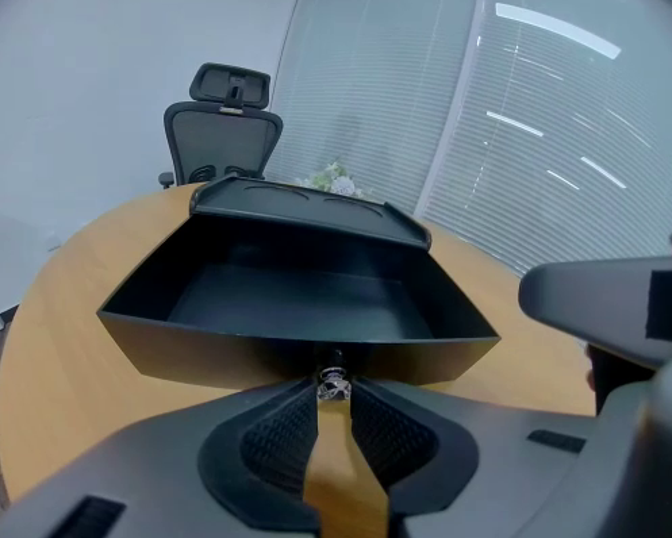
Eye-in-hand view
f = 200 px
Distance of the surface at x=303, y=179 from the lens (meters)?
1.148 m
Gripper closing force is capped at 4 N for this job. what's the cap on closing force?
The closing force is capped at 4 N.
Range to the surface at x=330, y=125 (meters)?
0.943 m
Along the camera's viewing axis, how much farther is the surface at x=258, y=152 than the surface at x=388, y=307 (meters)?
0.710 m
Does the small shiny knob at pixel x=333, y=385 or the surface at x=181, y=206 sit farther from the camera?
the surface at x=181, y=206
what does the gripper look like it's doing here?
Handling the shiny knob-like piece on the box front
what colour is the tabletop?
Light wood, yellowish tan
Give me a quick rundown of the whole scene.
A gripper is reaching toward an open, empty dark box on a wooden table, with a small shiny piece at the box's front between its jaws. Behind the table are a mesh office chair, some pale flowers and a glass wall with blinds.
